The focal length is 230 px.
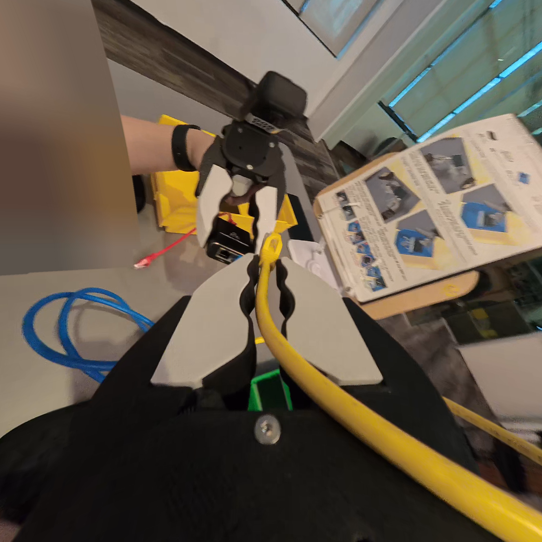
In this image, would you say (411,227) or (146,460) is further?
(411,227)

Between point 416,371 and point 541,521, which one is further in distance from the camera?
point 416,371

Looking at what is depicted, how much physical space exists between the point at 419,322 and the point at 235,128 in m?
2.973

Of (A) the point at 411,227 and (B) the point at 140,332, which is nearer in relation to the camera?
(B) the point at 140,332

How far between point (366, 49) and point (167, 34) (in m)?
2.239

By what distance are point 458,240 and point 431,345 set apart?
2976 millimetres

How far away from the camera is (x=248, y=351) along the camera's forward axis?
7.3cm

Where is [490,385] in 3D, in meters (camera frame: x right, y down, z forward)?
(2.949, 1.536, 3.051)

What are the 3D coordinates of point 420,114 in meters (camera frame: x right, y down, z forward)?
(2.655, -2.780, 4.031)

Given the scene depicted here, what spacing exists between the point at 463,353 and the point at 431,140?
3931 millimetres

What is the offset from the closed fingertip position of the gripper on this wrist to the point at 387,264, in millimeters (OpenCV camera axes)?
(251, -8, 341)

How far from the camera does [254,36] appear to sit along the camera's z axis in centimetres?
233.7

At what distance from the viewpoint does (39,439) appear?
0.240 meters

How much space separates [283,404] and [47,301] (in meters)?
0.364

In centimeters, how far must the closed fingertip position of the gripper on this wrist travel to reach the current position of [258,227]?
13.6

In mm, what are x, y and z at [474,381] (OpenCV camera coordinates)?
(2797, 1518, 3132)

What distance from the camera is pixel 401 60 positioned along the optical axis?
8.916ft

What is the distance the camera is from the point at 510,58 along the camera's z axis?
3526 millimetres

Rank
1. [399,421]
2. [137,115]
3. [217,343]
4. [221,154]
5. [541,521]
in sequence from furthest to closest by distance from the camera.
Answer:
[137,115], [221,154], [217,343], [399,421], [541,521]

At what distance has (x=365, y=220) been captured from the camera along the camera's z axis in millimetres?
521

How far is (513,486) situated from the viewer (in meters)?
1.624

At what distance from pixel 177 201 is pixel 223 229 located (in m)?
0.290

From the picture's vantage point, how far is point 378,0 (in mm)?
2395

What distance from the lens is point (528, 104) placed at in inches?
179.54

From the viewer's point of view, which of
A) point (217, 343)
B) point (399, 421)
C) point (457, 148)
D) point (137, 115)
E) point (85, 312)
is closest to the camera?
point (399, 421)

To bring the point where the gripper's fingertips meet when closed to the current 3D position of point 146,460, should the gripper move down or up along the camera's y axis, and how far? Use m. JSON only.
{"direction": "down", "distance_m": 0.045}

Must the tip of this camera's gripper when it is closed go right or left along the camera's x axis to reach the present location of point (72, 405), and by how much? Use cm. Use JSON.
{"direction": "left", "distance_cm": 23.9}
